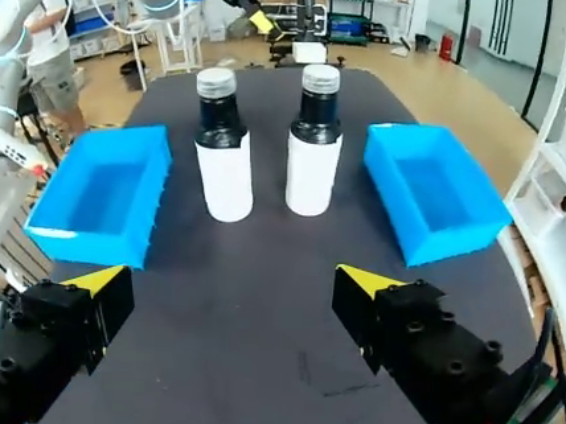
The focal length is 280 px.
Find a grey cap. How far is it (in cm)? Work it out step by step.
Position in the image: (214, 82)
Opposite edges: (197, 83), (236, 83)
Size in pixels = 236 − 197 = 39 px
Real size ≈ 3.8 cm
Depth = focal length × real size ÷ size in pixels = 280 × 3.8 ÷ 39 = 27.3 cm
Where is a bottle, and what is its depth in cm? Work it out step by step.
Position in the image: (224, 134)
Opposite edges: (196, 146), (248, 143)
Size in pixels = √((248 − 196)² + (146 − 143)²) = 52 px
Real size ≈ 5.8 cm
Depth = focal length × real size ÷ size in pixels = 280 × 5.8 ÷ 52 = 31.2 cm
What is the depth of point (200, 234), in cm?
36.3
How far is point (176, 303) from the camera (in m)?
0.290
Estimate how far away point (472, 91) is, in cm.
242.4
